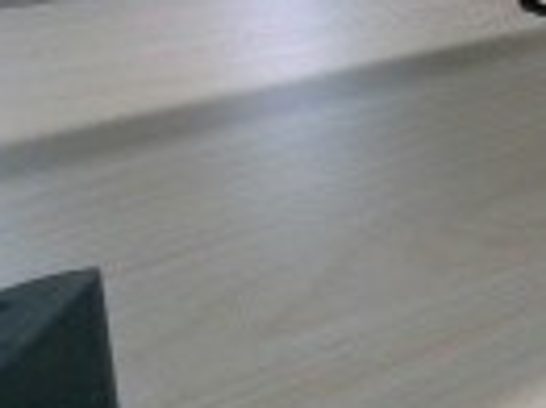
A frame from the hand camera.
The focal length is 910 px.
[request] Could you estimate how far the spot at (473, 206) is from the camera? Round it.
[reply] approximately 12in
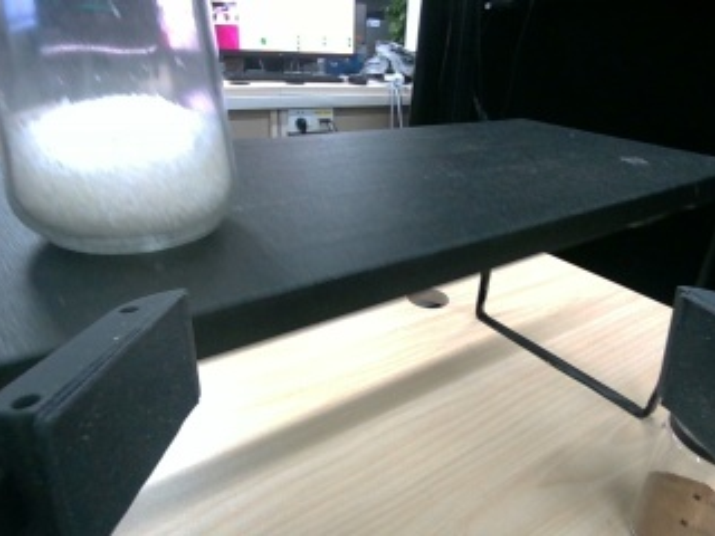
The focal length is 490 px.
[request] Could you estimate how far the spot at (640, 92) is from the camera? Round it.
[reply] approximately 41in
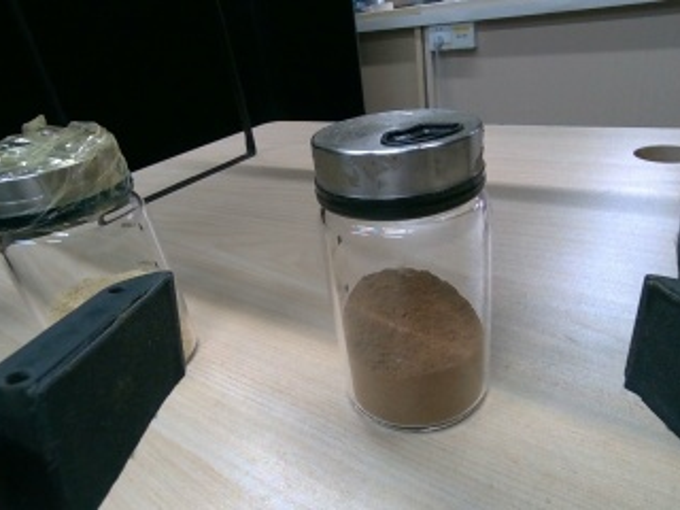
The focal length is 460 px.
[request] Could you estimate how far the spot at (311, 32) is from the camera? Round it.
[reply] approximately 56in
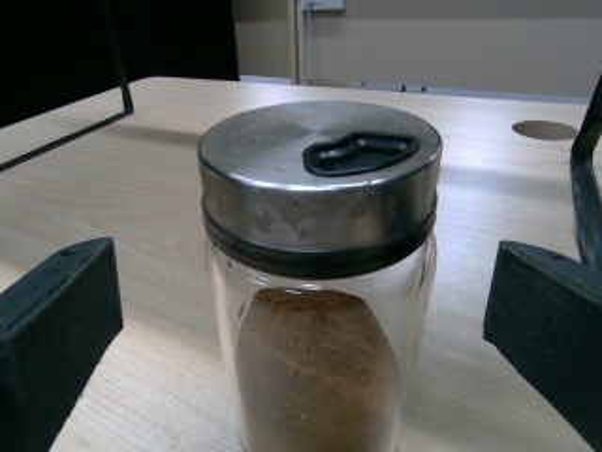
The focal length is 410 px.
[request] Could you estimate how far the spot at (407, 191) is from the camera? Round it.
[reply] approximately 3in
